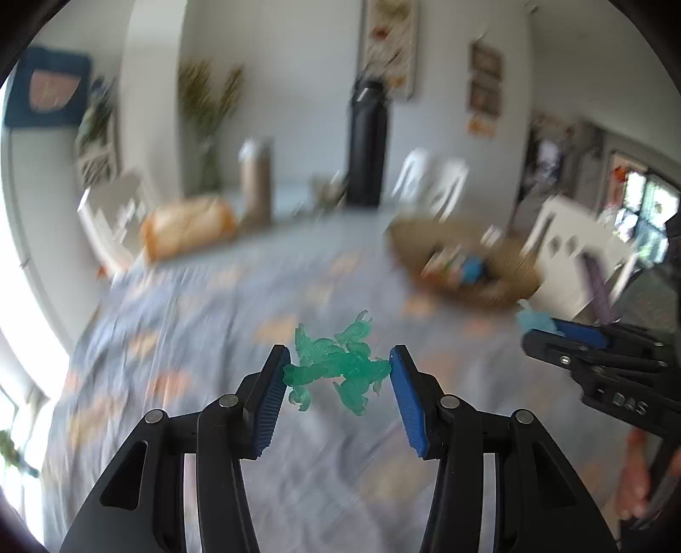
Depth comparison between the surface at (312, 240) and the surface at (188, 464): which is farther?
the surface at (312, 240)

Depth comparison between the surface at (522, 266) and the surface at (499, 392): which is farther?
the surface at (522, 266)

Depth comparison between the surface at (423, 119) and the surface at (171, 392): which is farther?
the surface at (423, 119)

